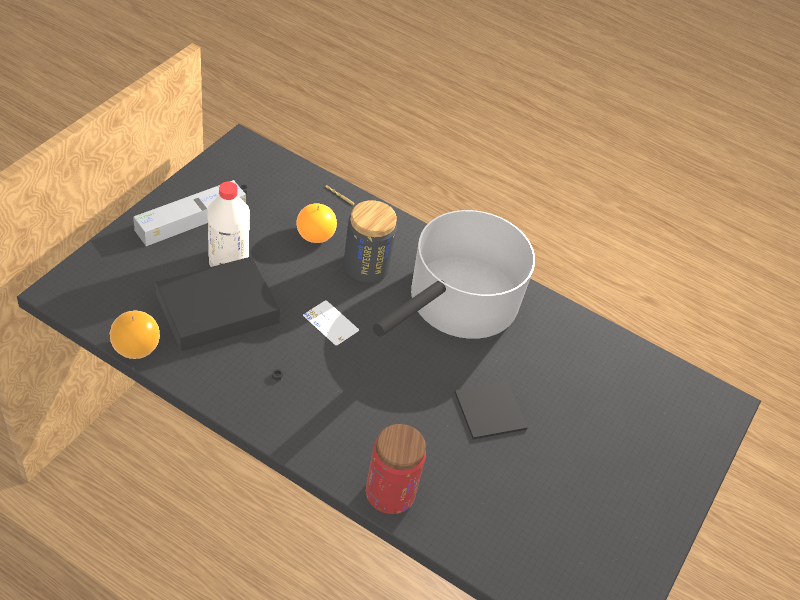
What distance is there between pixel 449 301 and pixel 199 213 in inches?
19.08

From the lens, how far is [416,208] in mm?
2924

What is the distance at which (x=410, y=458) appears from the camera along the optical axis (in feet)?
4.592

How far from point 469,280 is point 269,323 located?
37.3 cm

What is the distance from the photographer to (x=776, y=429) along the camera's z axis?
100.58 inches

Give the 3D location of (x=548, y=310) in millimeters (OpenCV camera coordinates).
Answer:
(264, 19, 1798)

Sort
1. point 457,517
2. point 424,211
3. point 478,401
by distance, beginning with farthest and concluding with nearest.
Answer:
point 424,211 → point 478,401 → point 457,517

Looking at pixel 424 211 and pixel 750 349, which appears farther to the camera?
pixel 424 211

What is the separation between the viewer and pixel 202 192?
6.014ft

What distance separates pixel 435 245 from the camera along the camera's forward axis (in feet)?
5.926

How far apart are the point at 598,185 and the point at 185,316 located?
5.827ft

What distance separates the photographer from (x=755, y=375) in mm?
2665

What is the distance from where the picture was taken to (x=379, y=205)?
1733 mm

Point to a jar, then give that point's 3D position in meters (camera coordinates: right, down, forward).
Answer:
(395, 468), at (-0.006, 0.233, 1.398)

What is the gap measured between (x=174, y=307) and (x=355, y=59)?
1.905m

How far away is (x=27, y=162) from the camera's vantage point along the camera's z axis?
170.1cm

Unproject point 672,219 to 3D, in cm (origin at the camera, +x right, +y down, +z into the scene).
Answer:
(81.6, -24.1, 303.0)

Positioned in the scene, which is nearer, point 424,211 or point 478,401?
point 478,401

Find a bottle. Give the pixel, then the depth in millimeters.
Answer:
(228, 226), 1671 millimeters
